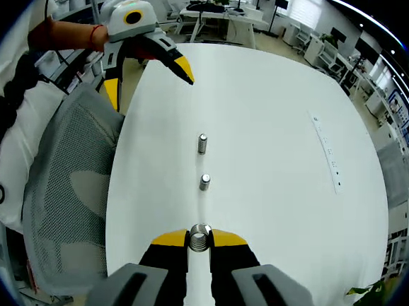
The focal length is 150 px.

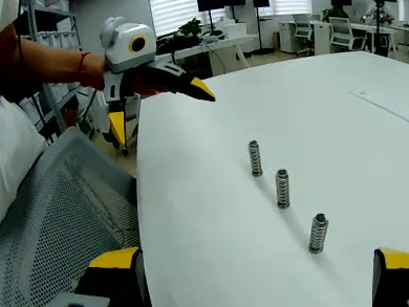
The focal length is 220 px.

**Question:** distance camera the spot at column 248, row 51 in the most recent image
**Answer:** around 462.3 cm

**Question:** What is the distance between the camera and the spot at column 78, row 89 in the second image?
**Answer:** around 259.7 cm

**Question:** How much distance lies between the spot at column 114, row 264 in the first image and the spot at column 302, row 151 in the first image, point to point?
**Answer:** around 51.8 cm

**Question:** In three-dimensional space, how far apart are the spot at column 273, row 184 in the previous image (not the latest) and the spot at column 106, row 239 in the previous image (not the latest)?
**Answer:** around 37.3 cm

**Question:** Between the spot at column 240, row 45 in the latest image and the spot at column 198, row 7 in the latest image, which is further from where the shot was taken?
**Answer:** the spot at column 240, row 45 in the latest image

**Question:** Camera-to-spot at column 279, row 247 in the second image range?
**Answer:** around 22.6 cm

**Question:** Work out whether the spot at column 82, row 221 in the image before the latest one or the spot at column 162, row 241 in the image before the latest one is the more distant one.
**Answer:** the spot at column 82, row 221 in the image before the latest one

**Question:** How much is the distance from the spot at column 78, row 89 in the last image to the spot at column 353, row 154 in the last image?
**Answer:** around 317.0 cm

